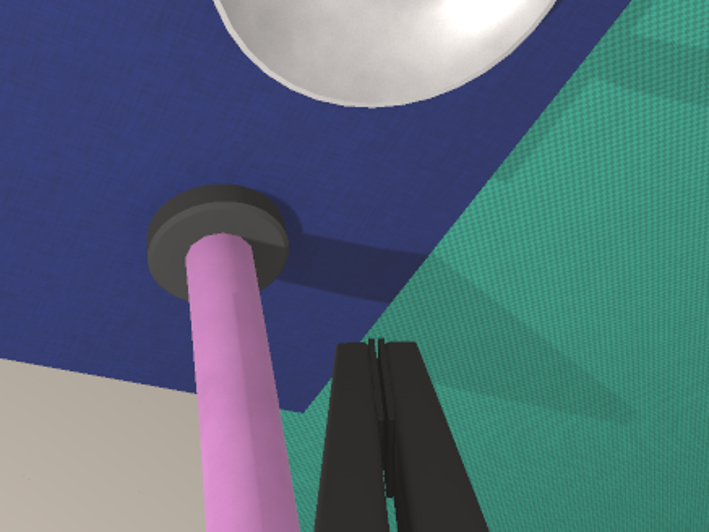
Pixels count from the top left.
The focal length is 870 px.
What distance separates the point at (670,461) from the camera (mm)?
roughly 2487 mm

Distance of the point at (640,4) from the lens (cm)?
roughly 138.8 cm

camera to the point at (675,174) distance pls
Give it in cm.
roughly 167.9 cm

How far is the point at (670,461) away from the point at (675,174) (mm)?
roughly 1113 mm

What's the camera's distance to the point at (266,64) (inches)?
roughly 17.4 in

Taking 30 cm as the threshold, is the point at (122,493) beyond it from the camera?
yep

